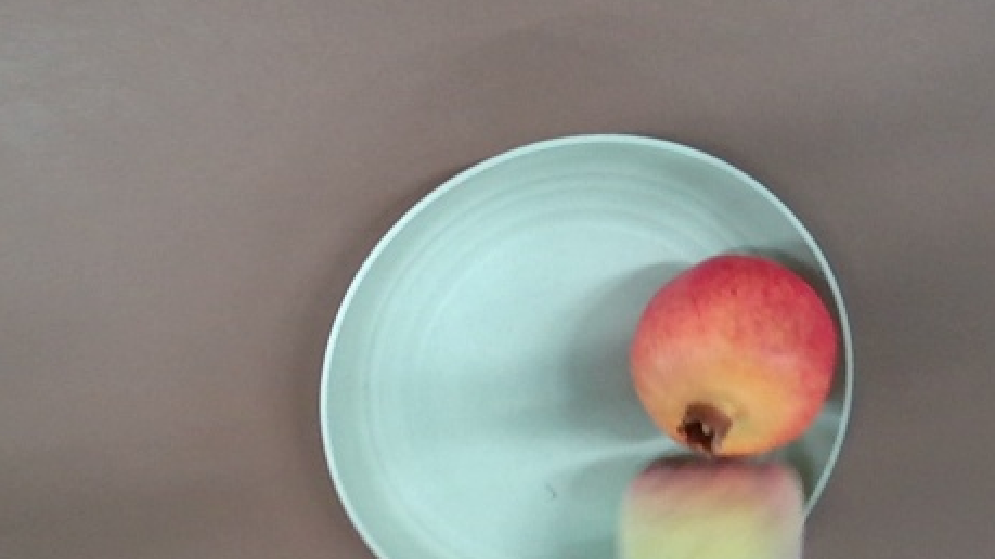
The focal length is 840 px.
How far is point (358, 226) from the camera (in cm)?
35.2
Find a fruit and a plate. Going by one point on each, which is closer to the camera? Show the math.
Fruit: at (735, 343), depth ≈ 29.9 cm
Plate: at (486, 425), depth ≈ 37.5 cm
Comparison: 29.9 < 37.5
Closer to the camera: fruit
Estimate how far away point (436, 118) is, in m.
0.341
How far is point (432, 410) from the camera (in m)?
0.369
